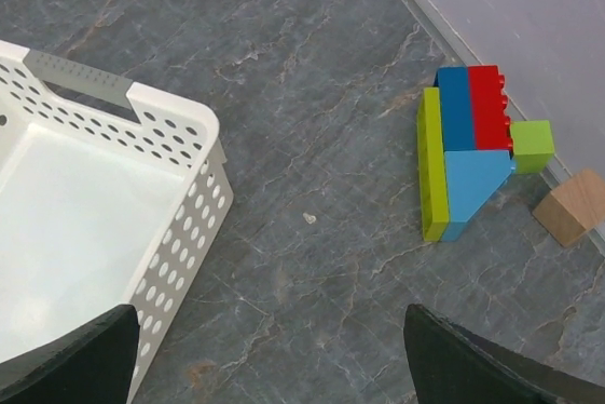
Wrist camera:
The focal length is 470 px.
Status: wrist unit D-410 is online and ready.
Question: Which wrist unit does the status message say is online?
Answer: The status message says unit D-410 is online.

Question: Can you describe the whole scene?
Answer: An empty white basket with holes in its sides sits on the left of a grey, marble-look surface. On the right, blue, red and green toy bricks are grouped together near a pale vertical surface, with a wooden block close by. Two dark gripper fingers reach in from the bottom corners.

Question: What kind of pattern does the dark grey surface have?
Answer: It has a marble-like pattern with thin, lighter veins running across it.

Question: Which way, and how far, should the hand shift sideways to be centered on the white lattice basket at column 135, row 104?
Answer: Should be 0.080 m to the left.

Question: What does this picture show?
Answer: It shows a gripper's view of a white perforated basket, a cluster of colourful toy bricks and a wooden block on a grey marbled surface.

Question: The wooden cube at column 578, row 205 is how far from the camera?
Answer: Approximately 0.269 m.

Question: Please report the left/right offset of the wooden cube at column 578, row 205 from the gripper.
Answer: Just about 0.178 m to the right.

